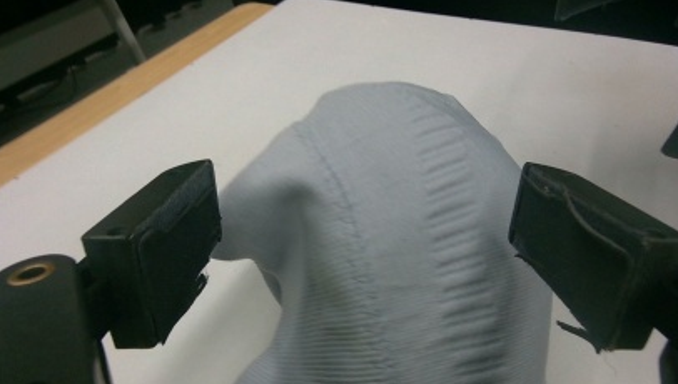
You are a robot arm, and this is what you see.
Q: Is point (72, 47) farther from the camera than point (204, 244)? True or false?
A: True.
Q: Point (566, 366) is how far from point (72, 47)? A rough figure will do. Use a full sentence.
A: A string stretched from point (72, 47) to point (566, 366) would measure 1.88 m.
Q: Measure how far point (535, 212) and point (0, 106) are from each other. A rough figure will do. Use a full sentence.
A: As the crow flies, point (535, 212) to point (0, 106) is 2.24 m.
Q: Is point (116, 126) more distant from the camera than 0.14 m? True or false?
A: True.
